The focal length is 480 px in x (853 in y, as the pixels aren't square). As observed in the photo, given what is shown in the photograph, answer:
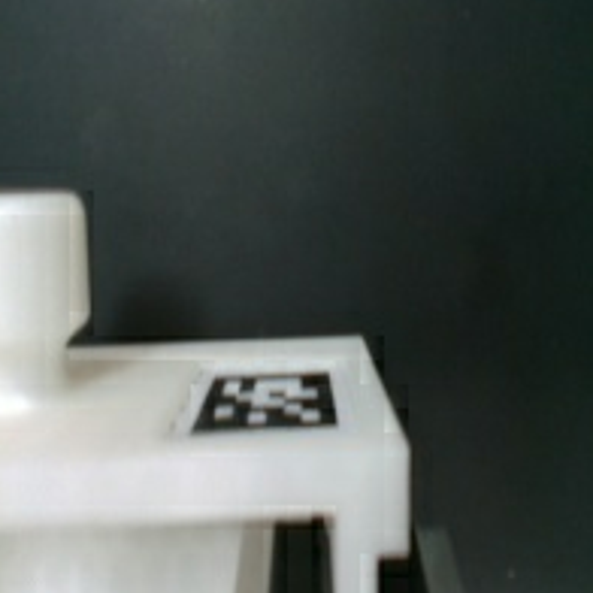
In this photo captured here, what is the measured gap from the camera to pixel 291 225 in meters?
0.11

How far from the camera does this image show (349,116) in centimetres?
10.8

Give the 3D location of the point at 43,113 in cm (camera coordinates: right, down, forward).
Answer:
(-5.6, -2.3, 11.0)

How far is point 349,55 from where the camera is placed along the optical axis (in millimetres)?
107

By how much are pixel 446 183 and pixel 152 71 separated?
0.221 feet

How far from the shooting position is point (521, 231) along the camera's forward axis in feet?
0.35

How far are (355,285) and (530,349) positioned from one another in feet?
0.13

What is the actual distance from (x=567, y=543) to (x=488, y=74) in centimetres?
6.3

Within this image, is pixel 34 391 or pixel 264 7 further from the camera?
pixel 264 7

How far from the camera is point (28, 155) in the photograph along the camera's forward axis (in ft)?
0.36

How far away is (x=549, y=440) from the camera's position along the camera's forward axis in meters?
0.11

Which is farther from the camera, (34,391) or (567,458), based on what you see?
(567,458)

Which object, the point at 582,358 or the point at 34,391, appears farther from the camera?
the point at 582,358

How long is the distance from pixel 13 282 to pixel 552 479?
0.354 ft

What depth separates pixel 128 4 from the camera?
10.9cm

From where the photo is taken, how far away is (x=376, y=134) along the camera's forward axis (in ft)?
0.35

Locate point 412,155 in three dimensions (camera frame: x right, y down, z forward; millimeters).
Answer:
(26, -18, 107)

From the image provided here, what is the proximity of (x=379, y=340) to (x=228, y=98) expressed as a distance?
4.6 centimetres

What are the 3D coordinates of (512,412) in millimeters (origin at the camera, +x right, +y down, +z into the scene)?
(50, 15, 108)

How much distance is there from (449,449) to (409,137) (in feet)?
0.14

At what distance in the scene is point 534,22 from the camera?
0.11m
